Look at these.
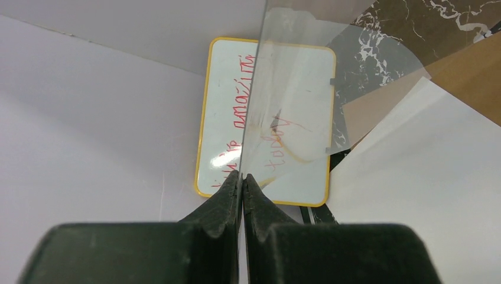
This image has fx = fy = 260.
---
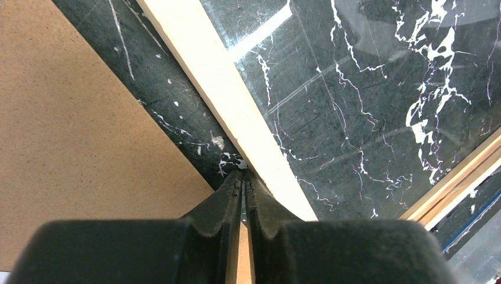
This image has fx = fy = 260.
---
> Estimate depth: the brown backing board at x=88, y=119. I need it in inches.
The distance from the camera to the brown backing board at x=88, y=119 comes out to 4.0in.
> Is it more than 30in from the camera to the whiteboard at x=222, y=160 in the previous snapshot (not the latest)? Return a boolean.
false
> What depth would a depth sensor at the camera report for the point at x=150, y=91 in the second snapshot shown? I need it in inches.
The point at x=150, y=91 in the second snapshot shown has a depth from the camera of 4.3in.
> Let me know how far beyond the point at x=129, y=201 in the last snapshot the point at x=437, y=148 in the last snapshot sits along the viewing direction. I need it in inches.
How much farther the point at x=437, y=148 in the last snapshot is than the point at x=129, y=201 in the last snapshot from the camera: 4.7in.
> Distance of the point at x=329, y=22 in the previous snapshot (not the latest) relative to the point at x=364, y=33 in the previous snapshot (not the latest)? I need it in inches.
The Euclidean distance from the point at x=364, y=33 in the previous snapshot (not the latest) to the point at x=329, y=22 in the previous snapshot (not the latest) measures 3.0in.
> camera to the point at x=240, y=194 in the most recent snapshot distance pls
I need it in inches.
The depth at the point at x=240, y=194 in the most recent snapshot is 5.1in.
